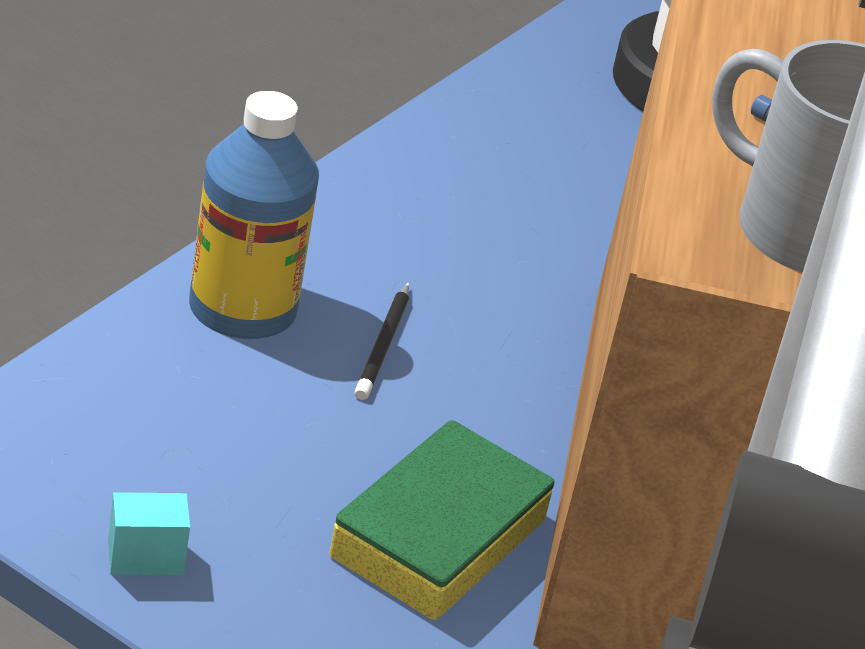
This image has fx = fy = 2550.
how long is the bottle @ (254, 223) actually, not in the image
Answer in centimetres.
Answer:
16 cm
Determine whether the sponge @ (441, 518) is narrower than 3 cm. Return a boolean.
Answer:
false
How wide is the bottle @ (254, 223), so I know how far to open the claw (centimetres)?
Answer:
7 cm
